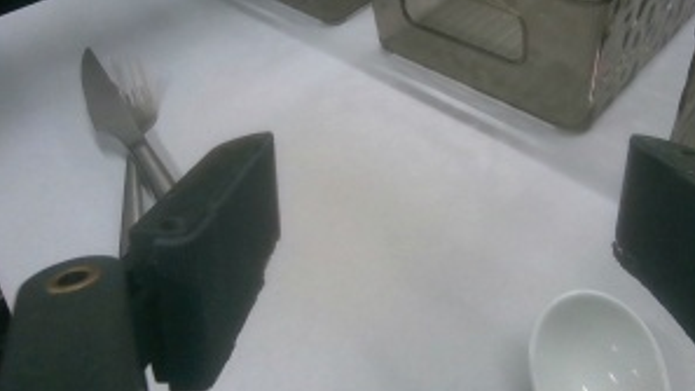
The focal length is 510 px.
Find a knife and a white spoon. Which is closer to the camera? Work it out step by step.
Knife: pixel (111, 115), depth ≈ 30.4 cm
White spoon: pixel (597, 361), depth ≈ 16.8 cm
Compare the depths: 16.8 < 30.4
Closer: white spoon
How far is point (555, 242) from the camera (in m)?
0.217
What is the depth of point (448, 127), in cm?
27.7
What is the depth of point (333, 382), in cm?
18.5
